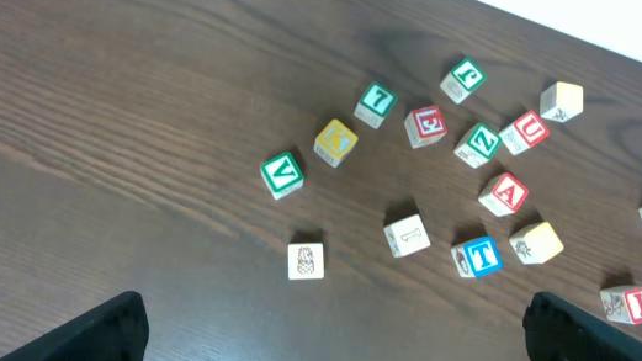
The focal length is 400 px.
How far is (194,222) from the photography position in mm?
380

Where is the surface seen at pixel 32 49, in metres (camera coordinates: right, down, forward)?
(-0.290, -0.132, 0.406)

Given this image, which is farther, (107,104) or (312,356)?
(107,104)

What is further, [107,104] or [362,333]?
[107,104]

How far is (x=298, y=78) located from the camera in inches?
16.66

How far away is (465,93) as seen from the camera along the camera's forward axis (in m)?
0.408

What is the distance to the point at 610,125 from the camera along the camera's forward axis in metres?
0.442

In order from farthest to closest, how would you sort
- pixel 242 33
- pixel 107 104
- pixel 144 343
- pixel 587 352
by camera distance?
pixel 242 33 → pixel 107 104 → pixel 144 343 → pixel 587 352

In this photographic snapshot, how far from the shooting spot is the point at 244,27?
0.431 metres

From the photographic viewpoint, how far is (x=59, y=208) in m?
0.372

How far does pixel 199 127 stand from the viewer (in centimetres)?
40.1

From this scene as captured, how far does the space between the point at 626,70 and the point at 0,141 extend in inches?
26.75

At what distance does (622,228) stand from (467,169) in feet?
0.590

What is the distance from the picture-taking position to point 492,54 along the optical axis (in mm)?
450

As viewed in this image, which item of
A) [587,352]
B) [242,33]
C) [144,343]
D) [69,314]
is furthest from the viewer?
[242,33]

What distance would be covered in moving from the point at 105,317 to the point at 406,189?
1.143ft

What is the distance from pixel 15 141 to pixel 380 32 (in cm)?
38.3

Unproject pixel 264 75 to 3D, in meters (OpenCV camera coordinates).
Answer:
(-0.059, -0.110, 0.420)

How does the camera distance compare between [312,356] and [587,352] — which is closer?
[587,352]

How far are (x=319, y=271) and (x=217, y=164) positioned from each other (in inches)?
5.70

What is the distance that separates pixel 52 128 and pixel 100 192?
0.266 feet

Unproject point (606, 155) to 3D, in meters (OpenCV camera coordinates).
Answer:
(0.319, -0.028, 0.433)

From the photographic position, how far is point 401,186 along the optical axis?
0.405 metres
